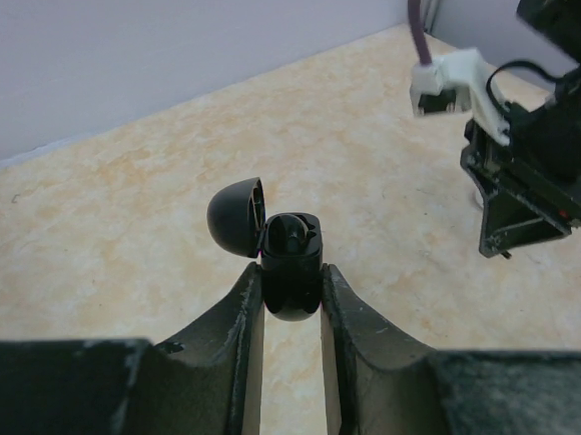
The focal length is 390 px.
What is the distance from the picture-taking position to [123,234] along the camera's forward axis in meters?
0.455

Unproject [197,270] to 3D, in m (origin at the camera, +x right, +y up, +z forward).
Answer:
(-0.101, -0.058, 0.425)

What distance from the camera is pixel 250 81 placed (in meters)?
0.682

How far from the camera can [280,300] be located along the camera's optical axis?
128mm

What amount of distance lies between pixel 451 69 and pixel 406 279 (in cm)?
23.1

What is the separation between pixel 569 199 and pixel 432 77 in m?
0.126

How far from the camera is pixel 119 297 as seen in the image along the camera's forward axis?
0.401 m

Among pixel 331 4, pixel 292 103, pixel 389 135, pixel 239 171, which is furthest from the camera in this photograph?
pixel 331 4

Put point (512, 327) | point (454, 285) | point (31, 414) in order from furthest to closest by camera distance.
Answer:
point (454, 285) → point (512, 327) → point (31, 414)

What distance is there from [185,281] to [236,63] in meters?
0.410

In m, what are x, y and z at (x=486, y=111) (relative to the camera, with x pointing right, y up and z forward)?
(0.133, 0.072, 0.264)

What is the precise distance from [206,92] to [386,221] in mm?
380

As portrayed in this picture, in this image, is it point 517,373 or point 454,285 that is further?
point 454,285

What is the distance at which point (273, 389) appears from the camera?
343mm

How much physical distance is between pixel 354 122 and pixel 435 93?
13.61 inches

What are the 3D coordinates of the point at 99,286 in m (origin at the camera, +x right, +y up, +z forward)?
(-0.201, -0.073, 0.410)

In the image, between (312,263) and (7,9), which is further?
(7,9)

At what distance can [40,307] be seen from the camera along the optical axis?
15.43 inches

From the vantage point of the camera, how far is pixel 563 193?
0.866 feet

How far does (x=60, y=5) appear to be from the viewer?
46.3 centimetres

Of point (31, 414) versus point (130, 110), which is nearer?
point (31, 414)

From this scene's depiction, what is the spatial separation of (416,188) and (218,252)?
26.7 centimetres

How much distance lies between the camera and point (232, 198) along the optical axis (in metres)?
0.124
